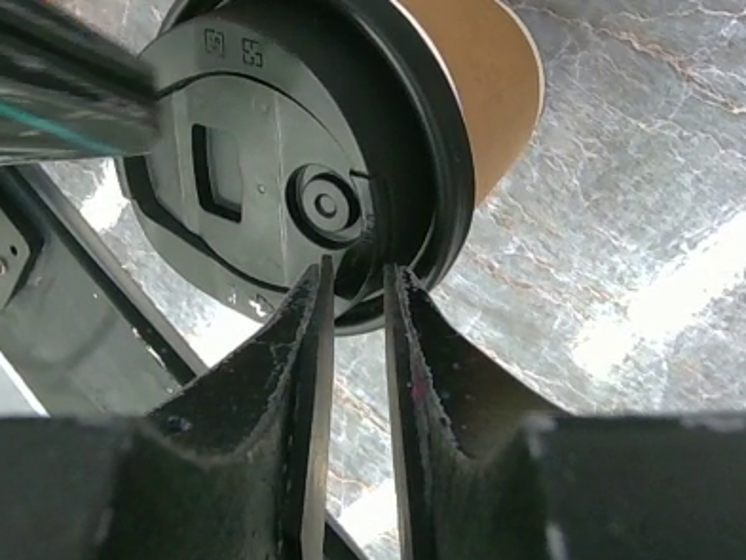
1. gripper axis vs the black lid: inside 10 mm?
No
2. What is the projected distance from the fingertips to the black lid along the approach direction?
17 mm
